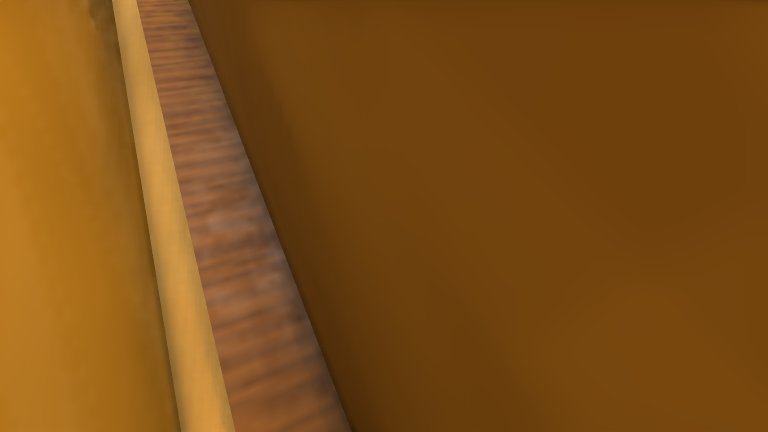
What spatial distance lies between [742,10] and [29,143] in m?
0.40

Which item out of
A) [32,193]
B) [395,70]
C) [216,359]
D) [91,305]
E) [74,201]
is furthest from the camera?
[216,359]

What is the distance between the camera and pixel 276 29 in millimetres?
217

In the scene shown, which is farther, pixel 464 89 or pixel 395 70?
pixel 395 70

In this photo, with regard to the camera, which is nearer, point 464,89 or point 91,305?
point 464,89

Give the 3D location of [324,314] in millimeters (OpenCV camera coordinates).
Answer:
(-51, 85, 338)

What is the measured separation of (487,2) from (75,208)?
402mm

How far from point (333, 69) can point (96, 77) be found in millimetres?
613

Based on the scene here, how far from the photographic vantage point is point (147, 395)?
0.39 m

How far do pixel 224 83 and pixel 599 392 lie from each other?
2.133 ft

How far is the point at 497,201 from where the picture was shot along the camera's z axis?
0.08m

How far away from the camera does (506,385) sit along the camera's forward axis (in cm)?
10.1

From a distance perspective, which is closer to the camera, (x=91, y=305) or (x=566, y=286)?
(x=566, y=286)

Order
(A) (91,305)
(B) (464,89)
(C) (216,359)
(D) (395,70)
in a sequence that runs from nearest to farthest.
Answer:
(B) (464,89) → (D) (395,70) → (A) (91,305) → (C) (216,359)

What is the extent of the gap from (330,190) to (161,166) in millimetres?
637

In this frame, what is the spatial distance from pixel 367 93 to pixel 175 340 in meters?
0.53

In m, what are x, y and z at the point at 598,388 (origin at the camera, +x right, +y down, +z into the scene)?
(0.040, 0.032, 0.072)

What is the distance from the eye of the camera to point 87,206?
378mm

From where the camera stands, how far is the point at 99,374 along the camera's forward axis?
29.4 centimetres

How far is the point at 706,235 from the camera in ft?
0.16

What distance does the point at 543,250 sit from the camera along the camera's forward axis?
0.07 meters

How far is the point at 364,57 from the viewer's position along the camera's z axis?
124mm

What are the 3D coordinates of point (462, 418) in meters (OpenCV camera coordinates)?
(0.026, 0.068, 0.132)
